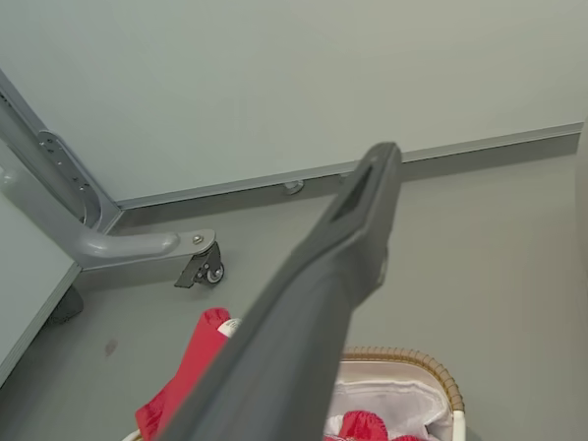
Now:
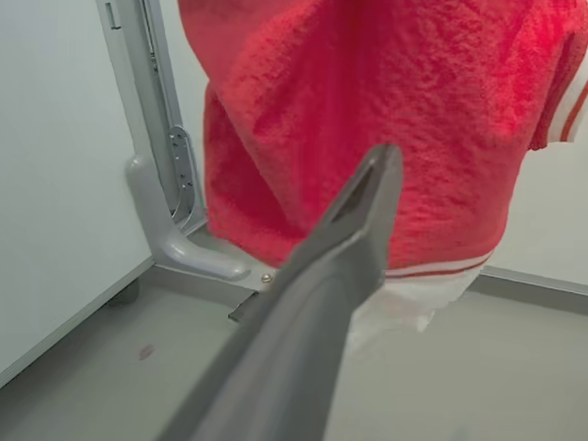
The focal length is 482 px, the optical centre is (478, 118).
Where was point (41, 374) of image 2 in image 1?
[15, 406]
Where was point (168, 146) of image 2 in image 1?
[43, 153]
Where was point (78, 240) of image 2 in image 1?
out of view
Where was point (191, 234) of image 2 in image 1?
[110, 231]
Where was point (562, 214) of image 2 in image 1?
[457, 76]
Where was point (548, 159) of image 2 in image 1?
[422, 27]
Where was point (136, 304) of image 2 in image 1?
[84, 313]
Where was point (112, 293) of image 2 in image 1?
[49, 309]
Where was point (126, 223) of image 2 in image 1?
[29, 240]
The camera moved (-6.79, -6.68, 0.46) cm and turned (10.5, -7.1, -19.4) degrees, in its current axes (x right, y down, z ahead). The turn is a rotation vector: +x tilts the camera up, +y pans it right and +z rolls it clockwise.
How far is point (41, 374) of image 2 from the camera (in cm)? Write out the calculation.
In image 1: (15, 406)
Lens distortion: too large to triangulate
Estimated depth ≈ 63.8 cm
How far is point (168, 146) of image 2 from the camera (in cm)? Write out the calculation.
In image 1: (43, 153)
Lens distortion: too large to triangulate
Estimated depth ≈ 81.0 cm
